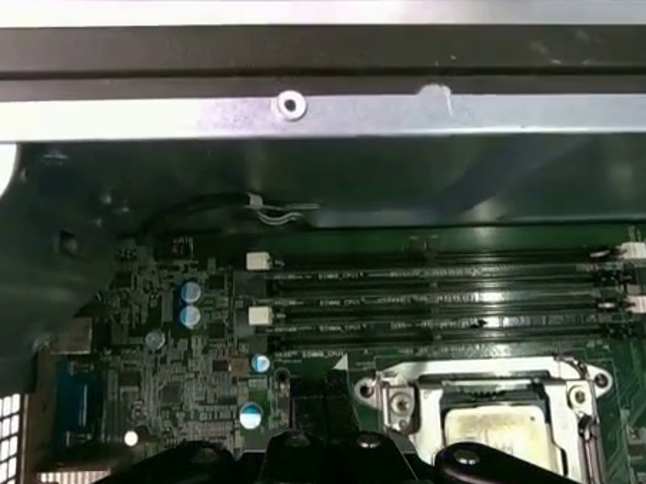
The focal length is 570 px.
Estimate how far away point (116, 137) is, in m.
0.087
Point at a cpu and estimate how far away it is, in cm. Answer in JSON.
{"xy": [493, 423], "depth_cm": 21.1}
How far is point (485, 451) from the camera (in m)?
0.108
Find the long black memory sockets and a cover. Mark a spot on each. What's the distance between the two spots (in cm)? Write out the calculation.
Long black memory sockets: at (448, 289), depth ~ 22.9 cm
Cover: at (476, 374), depth ~ 22.0 cm
Gap across the image ~ 3.3 cm
Depth gap = 22.9 - 22.0 = 0.9 cm
Distance = sqrt(gap across the image**2 + depth gap**2) = sqrt(3.3**2 + 0.9**2) = 3.4 cm
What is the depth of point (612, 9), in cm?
29.0
